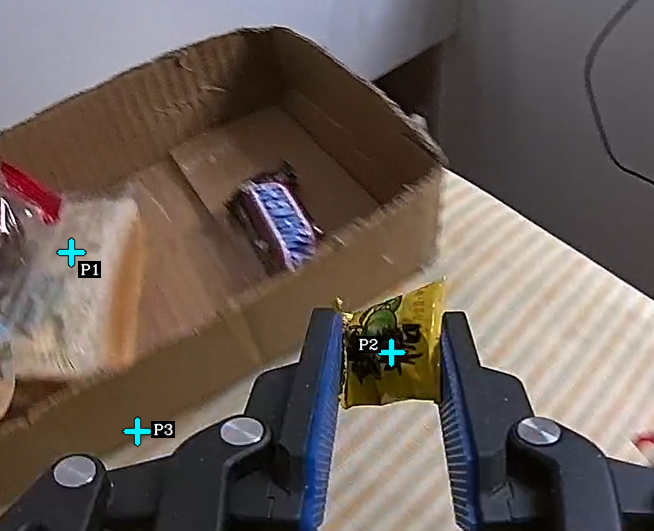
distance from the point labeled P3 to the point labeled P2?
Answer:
147 millimeters
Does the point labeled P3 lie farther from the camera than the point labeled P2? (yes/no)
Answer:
yes
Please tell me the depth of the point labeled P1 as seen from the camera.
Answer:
223 millimeters
